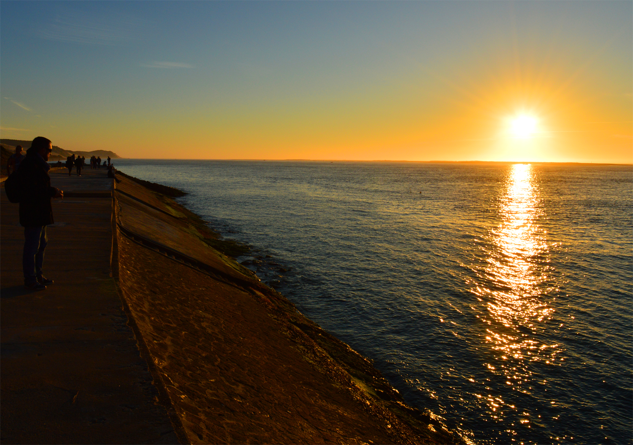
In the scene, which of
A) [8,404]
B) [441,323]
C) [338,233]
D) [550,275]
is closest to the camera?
[8,404]

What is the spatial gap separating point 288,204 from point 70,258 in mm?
41031

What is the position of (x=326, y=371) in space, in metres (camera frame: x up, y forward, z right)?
(-3.87, 9.64, 0.26)

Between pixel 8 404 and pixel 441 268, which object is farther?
pixel 441 268

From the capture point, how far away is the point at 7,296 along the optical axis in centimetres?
678

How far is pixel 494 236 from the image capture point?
3262cm

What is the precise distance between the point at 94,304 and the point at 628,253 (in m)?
33.6

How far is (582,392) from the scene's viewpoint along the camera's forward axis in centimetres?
1104

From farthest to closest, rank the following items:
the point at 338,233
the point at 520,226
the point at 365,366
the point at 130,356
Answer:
the point at 520,226 → the point at 338,233 → the point at 365,366 → the point at 130,356

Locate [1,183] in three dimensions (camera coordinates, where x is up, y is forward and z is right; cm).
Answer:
(265, 2500, -2121)

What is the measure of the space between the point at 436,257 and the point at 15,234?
21.8 m

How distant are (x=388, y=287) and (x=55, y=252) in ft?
46.1

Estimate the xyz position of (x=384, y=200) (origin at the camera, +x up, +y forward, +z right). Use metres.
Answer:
(3.57, 59.19, 10.81)

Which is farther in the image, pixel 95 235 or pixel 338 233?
pixel 338 233

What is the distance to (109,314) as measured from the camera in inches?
257

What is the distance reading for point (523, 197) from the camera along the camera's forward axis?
70688 millimetres

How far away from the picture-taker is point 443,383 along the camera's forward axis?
36.7 feet

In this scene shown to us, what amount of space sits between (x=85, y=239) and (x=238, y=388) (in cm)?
758

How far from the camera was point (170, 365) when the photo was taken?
600cm

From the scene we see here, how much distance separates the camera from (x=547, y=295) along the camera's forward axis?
18.5 metres

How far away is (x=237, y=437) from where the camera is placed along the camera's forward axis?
4.96m

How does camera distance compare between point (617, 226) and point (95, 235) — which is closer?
point (95, 235)

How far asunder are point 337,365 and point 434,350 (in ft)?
14.1
